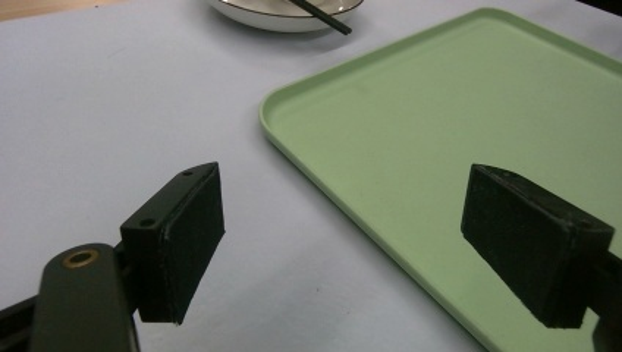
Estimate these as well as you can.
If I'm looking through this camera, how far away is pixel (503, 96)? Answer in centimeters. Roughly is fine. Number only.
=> 29
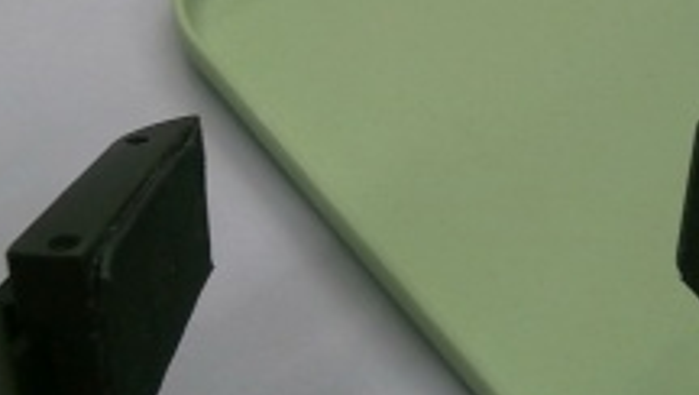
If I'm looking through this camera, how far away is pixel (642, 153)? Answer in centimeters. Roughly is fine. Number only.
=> 22
